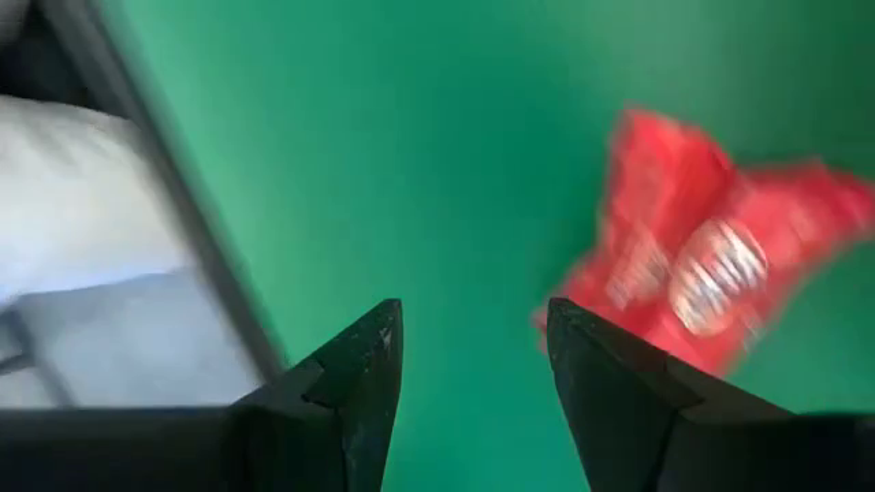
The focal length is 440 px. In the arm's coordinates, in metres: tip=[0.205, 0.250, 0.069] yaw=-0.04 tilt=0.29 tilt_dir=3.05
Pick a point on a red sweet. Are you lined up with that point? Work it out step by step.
Red sweet: pixel (795, 212)
Spot straight below the gripper: (512, 236)
Gap right in the image ~ 0.083 m
Gap up in the image ~ 0.020 m
Image right, in the arm's axes = (cos(yaw), sin(yaw)) = (cos(-0.04), sin(-0.04)) = (0.999, -0.040)
Image up, in the arm's axes = (-sin(yaw), cos(yaw)) = (0.040, 0.999)
Move = gap right * image right + gap up * image up = 0.083 * (0.999, -0.040) + 0.020 * (0.040, 0.999) = (0.084, 0.017) m
New position = tip + move = (0.205, 0.250) + (0.084, 0.017) = (0.289, 0.267) m
Distance to move = sqrt(0.084**2 + 0.017**2) = 0.086 m
Lined up (within 0.02 m)? 0.086 >= 0.02, so no
